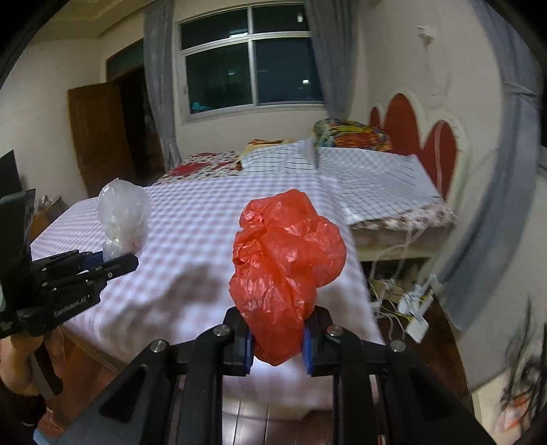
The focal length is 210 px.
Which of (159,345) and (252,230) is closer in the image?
(159,345)

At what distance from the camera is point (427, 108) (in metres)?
0.819

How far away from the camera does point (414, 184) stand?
970 mm

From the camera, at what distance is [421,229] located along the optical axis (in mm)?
773

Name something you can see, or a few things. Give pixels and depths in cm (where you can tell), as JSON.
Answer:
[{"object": "dark window", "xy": [253, 64]}, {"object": "patterned pillow", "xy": [352, 134], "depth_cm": 138.7}, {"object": "bed", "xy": [190, 218], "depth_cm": 39.3}, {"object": "crumpled red plastic bag", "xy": [286, 266], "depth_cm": 10.4}, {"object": "red heart-shaped headboard", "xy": [410, 129], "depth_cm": 101.1}]

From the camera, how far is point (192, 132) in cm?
209.1

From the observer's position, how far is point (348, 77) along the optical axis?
160.5 cm

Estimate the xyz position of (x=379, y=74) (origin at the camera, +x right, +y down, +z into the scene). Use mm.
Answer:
(944, -1457, 1300)

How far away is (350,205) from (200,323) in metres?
0.803

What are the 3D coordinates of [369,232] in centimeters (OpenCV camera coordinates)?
(39.9, -0.7, 82.6)

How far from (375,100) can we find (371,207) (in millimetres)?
1446

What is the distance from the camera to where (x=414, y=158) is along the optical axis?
3.299ft

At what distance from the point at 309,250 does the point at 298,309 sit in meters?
0.033

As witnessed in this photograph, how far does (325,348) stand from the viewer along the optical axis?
0.075 metres

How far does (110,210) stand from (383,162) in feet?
4.802

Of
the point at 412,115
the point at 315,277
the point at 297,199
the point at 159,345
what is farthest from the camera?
the point at 412,115

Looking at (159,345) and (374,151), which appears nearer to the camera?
(159,345)

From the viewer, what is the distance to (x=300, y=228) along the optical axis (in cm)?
12.1
